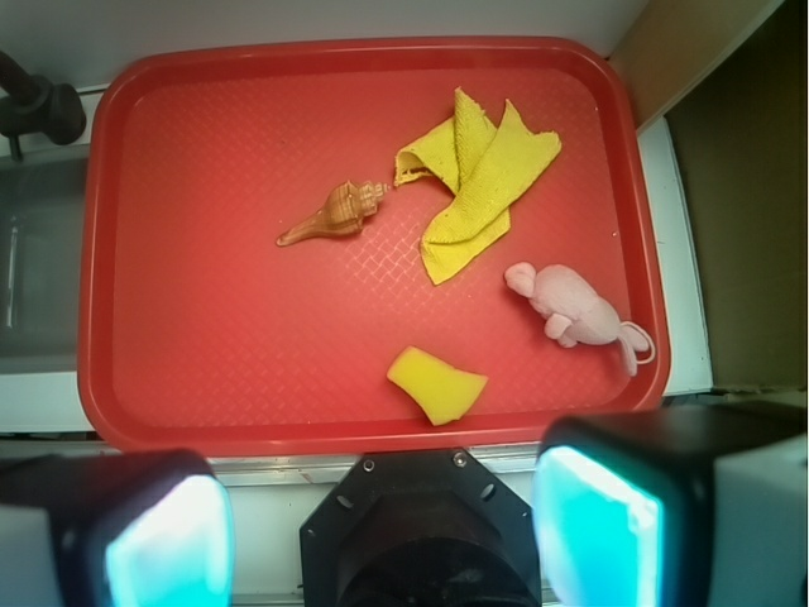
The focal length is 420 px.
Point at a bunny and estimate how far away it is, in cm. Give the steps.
Position in the image: (577, 306)
Opposite edges: (515, 264), (637, 368)
Size in pixels = sqrt((637 - 515)^2 + (368 - 264)^2) = 160 px
True size ≈ 10.9 cm
Depth = focal length * true size / size in pixels = 420 * 10.9 / 160 = 28.6 cm
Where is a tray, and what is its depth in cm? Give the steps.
Position in the image: (191, 316)
Opposite edges: (83, 256), (651, 235)
Size in pixels = sqrt((651 - 83)^2 + (256 - 235)^2) = 568 px
True size ≈ 41.4 cm
Depth = focal length * true size / size in pixels = 420 * 41.4 / 568 = 30.6 cm
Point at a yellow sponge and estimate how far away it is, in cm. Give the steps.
Position in the image: (436, 383)
Opposite edges: (407, 347), (468, 409)
Size in pixels = sqrt((468 - 407)^2 + (409 - 347)^2) = 87 px
True size ≈ 5.6 cm
Depth = focal length * true size / size in pixels = 420 * 5.6 / 87 = 27.0 cm
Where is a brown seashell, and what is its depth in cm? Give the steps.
Position in the image: (335, 213)
Opposite edges: (323, 204), (350, 235)
Size in pixels = sqrt((350 - 323)^2 + (235 - 204)^2) = 41 px
True size ≈ 2.7 cm
Depth = focal length * true size / size in pixels = 420 * 2.7 / 41 = 27.7 cm
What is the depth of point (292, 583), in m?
0.283
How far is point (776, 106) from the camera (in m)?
0.222
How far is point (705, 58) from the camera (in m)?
0.232
